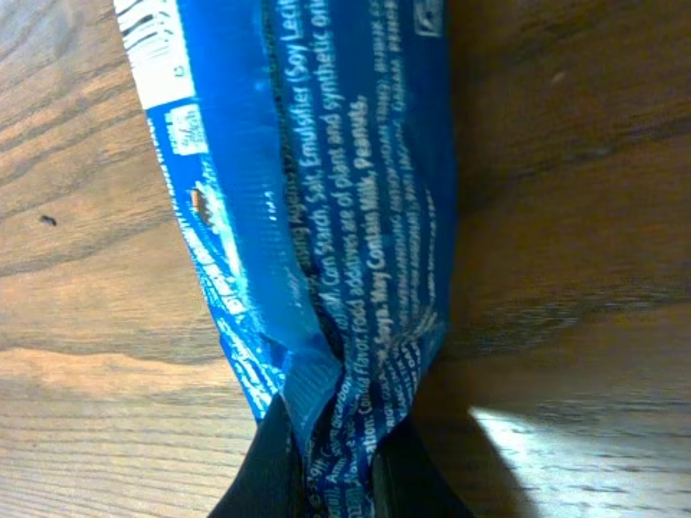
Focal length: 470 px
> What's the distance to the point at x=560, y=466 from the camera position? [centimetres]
9.1 cm
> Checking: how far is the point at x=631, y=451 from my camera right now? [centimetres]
8.5 cm
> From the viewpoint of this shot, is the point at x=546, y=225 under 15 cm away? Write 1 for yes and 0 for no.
1
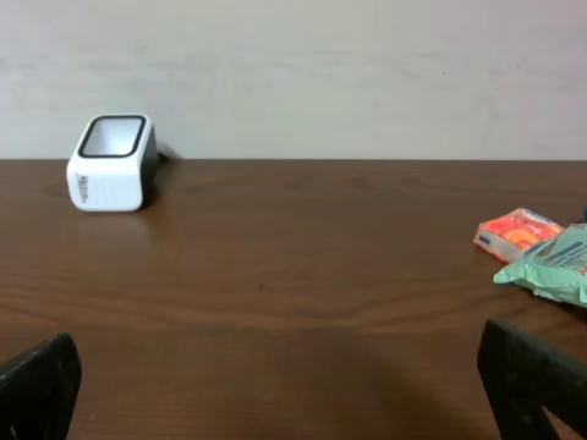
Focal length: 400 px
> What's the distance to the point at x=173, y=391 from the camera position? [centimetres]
27.2 cm
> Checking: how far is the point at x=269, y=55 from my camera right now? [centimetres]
54.4 cm
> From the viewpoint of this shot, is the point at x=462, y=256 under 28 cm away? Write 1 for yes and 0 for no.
0
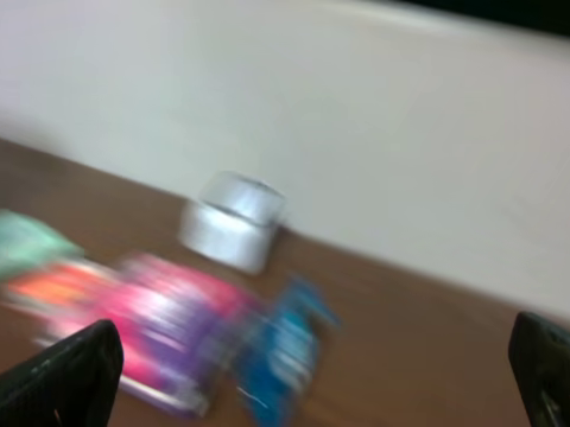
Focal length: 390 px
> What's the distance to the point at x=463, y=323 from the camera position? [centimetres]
49.6 cm
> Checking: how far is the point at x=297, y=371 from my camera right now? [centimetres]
36.9 cm
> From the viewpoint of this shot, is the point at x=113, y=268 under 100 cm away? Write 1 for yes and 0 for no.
1
